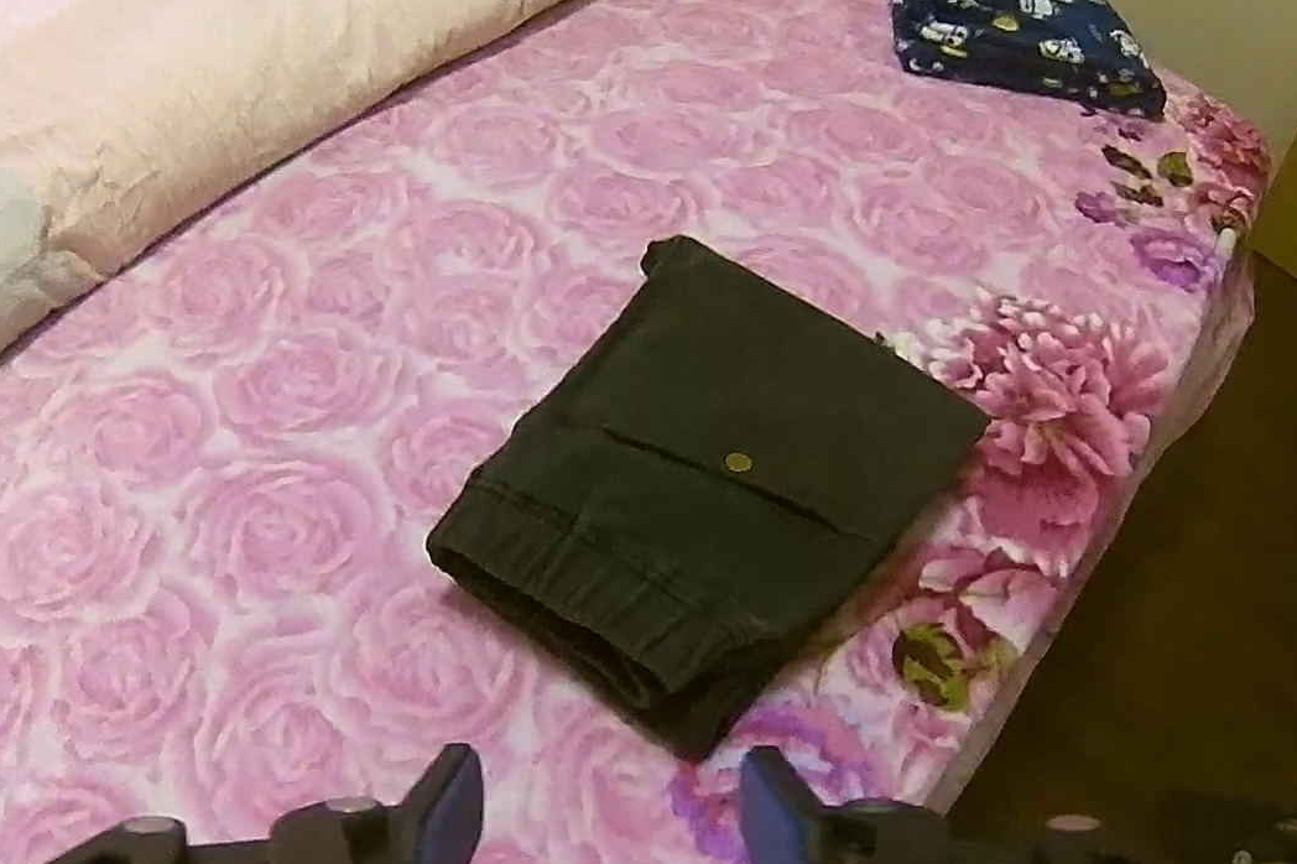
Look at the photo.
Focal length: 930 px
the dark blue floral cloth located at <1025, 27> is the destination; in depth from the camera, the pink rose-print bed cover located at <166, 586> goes farther
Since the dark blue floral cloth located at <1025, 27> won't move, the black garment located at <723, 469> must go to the right in the image to meet it.
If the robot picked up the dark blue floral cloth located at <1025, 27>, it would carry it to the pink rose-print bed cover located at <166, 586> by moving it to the left in the frame.
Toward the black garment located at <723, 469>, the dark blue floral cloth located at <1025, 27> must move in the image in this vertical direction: down.
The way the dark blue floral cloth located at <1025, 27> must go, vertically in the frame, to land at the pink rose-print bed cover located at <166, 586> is down.
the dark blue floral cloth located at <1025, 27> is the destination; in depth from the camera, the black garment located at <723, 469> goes farther
